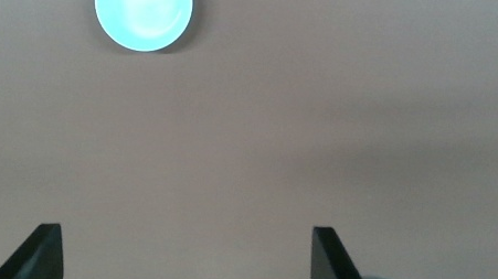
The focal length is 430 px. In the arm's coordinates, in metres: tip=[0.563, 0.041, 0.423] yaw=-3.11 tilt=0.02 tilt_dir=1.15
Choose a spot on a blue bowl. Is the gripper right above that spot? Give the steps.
Blue bowl: pixel (145, 2)
Where the gripper would land: (211, 83)
Error right in the image ≈ -0.084 m
Error up in the image ≈ 0.109 m
Image right, in the arm's axes = (cos(yaw), sin(yaw)) = (cos(-3.11), sin(-3.11)) = (-1.000, -0.032)
Image up, in the arm's axes = (-sin(yaw), cos(yaw)) = (0.032, -1.000)
Move = error right × image right + error up × image up = -0.084 × (-1.000, -0.032) + 0.109 × (0.032, -1.000) = (0.087, -0.106) m
New position = tip + move = (0.563, 0.041) + (0.087, -0.106) = (0.650, -0.065) m
Distance to move = √(0.087² + (-0.106)²) = 0.137 m
Lined up (within 0.02 m)? 0.137 ≥ 0.02, so no
